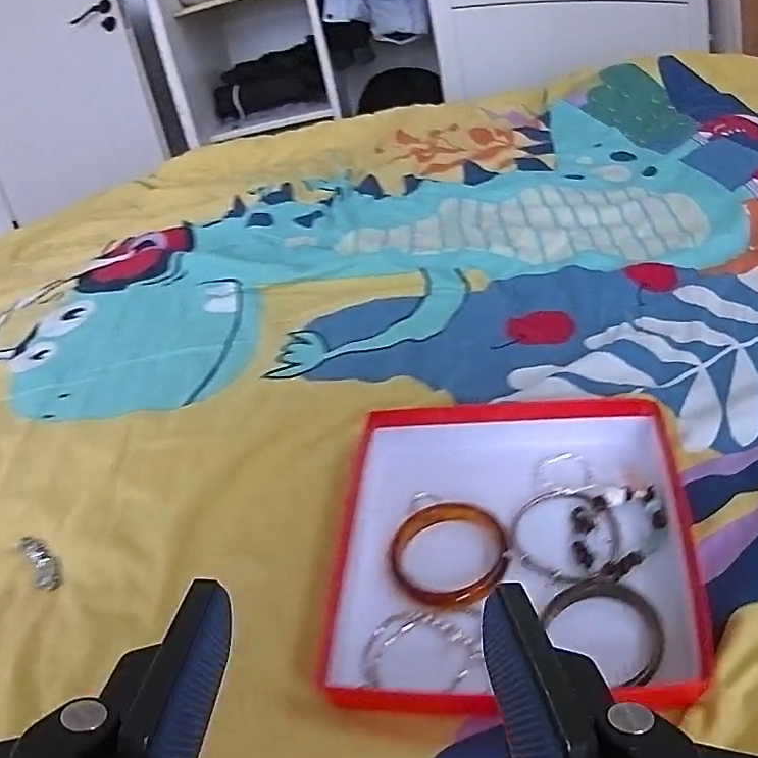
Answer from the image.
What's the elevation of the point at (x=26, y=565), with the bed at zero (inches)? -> It's 0.0 inches up.
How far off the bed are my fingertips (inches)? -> The tips are 8.1 inches up.
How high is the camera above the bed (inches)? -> It's 12.5 inches up.
